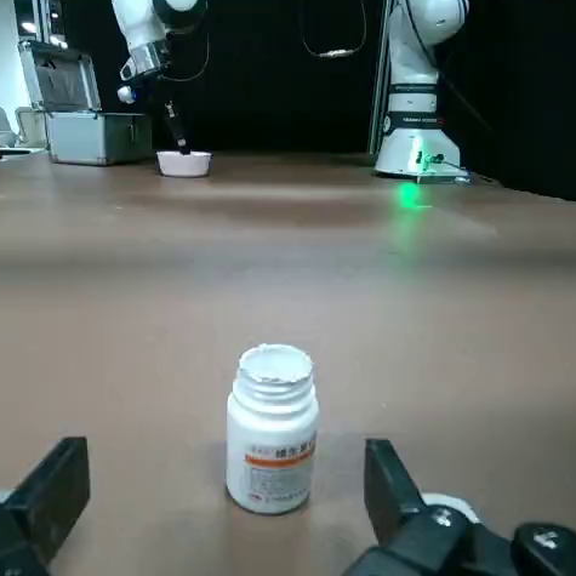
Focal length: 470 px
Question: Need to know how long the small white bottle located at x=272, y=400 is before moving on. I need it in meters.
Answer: 0.061 m

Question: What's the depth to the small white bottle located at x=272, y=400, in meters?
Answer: 0.161 m

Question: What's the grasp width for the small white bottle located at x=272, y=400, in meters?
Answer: 0.031 m

